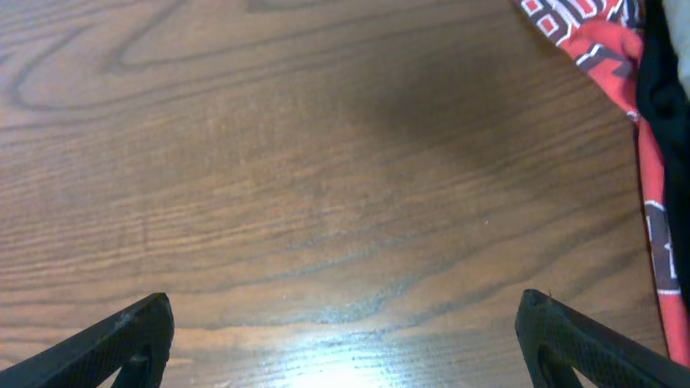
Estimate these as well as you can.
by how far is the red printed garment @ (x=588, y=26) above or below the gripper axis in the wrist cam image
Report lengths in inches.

up: 3.0

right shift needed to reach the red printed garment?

Yes

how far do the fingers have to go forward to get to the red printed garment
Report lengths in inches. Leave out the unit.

5.8

